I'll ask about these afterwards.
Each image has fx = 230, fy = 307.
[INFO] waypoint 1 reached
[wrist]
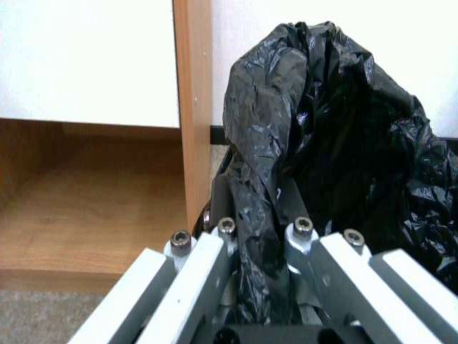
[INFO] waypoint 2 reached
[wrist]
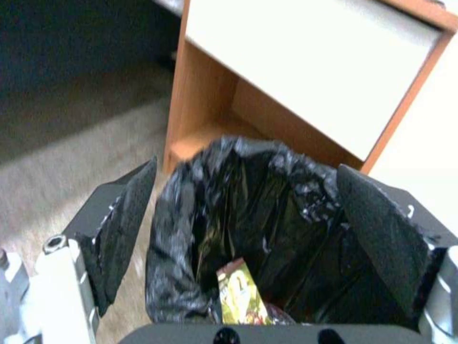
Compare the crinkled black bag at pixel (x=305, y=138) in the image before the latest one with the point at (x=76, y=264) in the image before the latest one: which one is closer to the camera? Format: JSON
{"answer": "crinkled black bag at pixel (x=305, y=138) in the image before the latest one"}
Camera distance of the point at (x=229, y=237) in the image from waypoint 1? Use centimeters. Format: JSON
{"answer_cm": 9.8}
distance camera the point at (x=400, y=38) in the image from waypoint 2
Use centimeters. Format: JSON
{"answer_cm": 28.6}
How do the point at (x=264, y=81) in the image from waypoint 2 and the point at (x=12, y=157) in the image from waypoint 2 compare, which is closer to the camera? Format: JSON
{"answer": "point at (x=264, y=81) in the image from waypoint 2"}
